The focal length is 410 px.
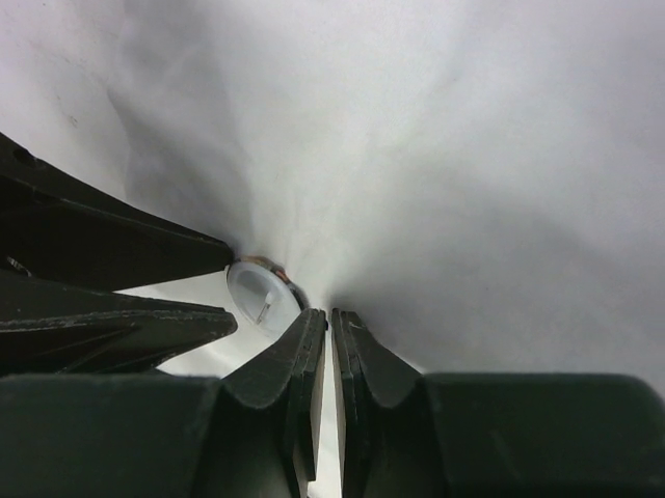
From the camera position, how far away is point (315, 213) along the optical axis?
0.453ft

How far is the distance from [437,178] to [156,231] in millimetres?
108

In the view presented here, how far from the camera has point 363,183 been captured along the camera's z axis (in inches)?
4.73

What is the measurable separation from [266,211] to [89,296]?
64 mm

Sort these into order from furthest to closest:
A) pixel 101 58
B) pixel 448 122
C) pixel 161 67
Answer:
pixel 101 58
pixel 161 67
pixel 448 122

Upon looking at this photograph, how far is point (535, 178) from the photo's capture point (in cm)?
9.1

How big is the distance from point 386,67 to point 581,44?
4.1 cm

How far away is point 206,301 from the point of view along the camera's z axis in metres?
0.214

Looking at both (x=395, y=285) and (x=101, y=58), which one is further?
(x=101, y=58)

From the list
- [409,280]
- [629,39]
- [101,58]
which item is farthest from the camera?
[101,58]

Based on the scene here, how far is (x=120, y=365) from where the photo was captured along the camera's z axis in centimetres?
14.9

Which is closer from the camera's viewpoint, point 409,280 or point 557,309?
point 557,309

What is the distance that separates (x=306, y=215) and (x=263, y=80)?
1.77 inches

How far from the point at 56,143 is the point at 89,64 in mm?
86

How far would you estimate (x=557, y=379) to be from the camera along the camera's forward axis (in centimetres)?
3.9

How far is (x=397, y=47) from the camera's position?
9.5 centimetres

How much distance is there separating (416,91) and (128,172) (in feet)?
0.530

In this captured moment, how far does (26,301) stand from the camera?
111mm

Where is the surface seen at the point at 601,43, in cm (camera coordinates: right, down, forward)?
(4.9, -3.7, 7.3)

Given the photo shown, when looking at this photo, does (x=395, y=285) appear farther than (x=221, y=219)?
No

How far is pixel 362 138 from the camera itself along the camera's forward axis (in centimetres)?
11.3

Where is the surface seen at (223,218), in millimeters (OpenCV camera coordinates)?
(-45, -12, 172)

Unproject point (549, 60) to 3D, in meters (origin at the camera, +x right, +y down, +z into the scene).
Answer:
(0.043, -0.037, 0.079)
